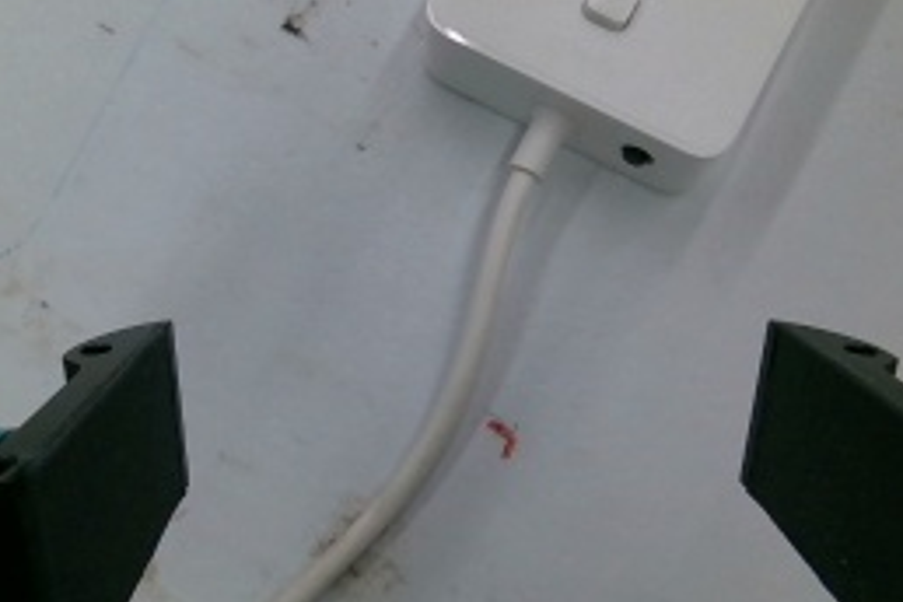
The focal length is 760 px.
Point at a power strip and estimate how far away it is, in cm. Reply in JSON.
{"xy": [624, 33], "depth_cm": 19.1}
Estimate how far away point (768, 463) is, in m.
0.109
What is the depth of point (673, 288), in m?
0.213
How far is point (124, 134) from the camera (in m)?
0.227
